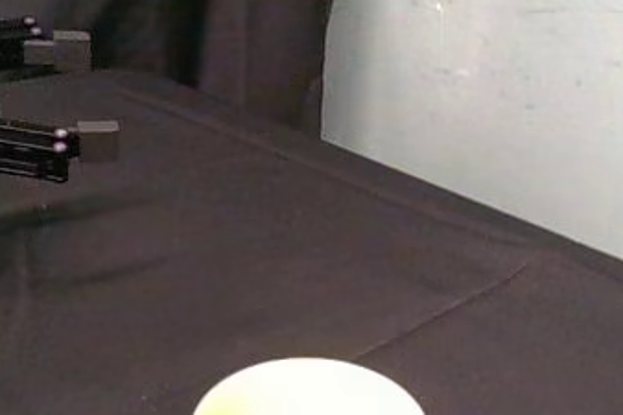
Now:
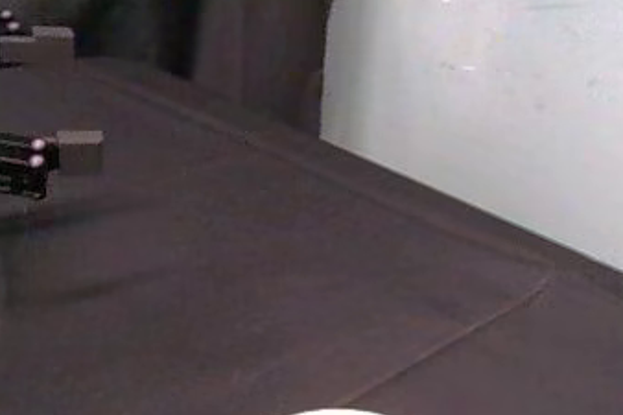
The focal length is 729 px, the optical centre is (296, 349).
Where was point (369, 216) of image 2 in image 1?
[365, 206]
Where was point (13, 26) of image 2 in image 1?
[36, 31]
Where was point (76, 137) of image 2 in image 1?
[94, 126]
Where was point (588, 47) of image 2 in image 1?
[574, 48]
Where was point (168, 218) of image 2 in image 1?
[177, 211]
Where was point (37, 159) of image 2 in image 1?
[60, 146]
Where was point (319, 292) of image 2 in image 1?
[318, 272]
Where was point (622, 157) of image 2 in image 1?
[609, 153]
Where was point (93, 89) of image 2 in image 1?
[104, 97]
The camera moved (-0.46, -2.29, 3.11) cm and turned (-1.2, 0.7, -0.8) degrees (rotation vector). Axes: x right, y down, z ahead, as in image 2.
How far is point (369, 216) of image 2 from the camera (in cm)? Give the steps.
Same point in image 1: (365, 206)
Lens distortion: small
Corrected for the turn = (365, 206) rotated by (1.2, -0.7, 0.8) degrees = (358, 191)
Disparity in y = 191 - 216 = -25 px
Pixels from centre = 191 - 349 = -158 px
Depth = (focal length * move down - pixels from centre * move ahead) / disparity = (729 * (-2.29) - (-158) * 3.11) / (-25) = (-1669.41 - (-491.38)) / (-25) = -1178.03 / (-25) = 47.1 cm
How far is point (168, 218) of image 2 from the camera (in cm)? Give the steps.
Same point in image 1: (177, 211)
Lens distortion: small
Corrected for the turn = (177, 211) rotated by (1.2, -0.7, 0.8) degrees = (169, 193)
Disparity in y = 193 - 218 = -25 px
Pixels from centre = 193 - 349 = -156 px
Depth = (focal length * move down - pixels from centre * move ahead) / disparity = (729 * (-2.29) - (-156) * 3.11) / (-25) = (-1669.41 - (-485.16)) / (-25) = -1184.25 / (-25) = 47.4 cm
